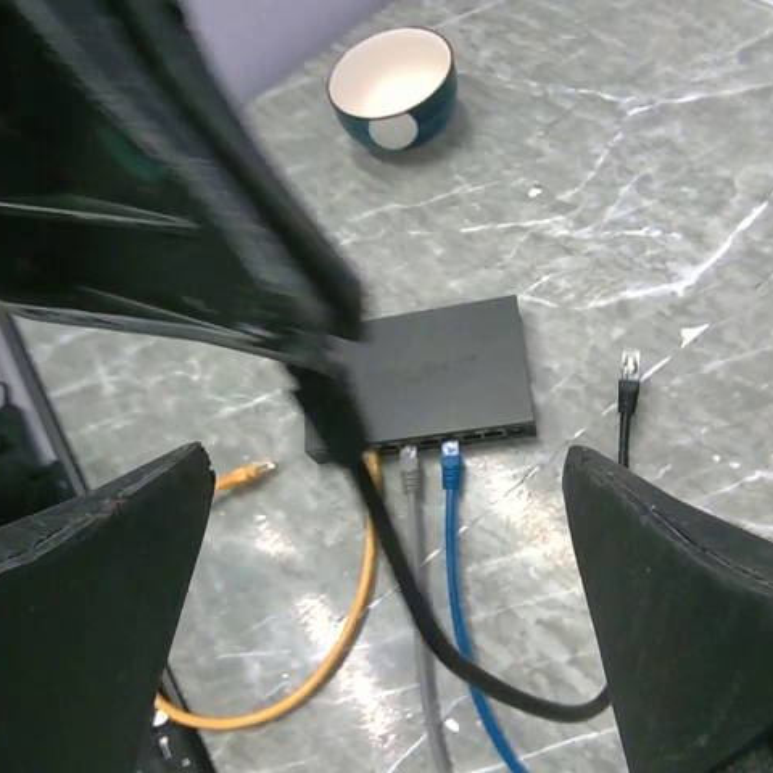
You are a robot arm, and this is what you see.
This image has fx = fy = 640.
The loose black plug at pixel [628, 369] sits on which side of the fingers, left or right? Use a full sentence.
Relative to the gripper, the loose black plug at pixel [628, 369] is on the right.
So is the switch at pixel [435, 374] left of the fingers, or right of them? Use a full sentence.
Relative to the gripper, the switch at pixel [435, 374] is on the right.
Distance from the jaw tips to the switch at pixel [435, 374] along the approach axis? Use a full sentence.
Only counting the approach direction, the switch at pixel [435, 374] is forward of the fingertip plane by 205 mm.
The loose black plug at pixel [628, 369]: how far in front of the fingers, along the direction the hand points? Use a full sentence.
The approach depth from the fingertips to the loose black plug at pixel [628, 369] is about 195 mm.
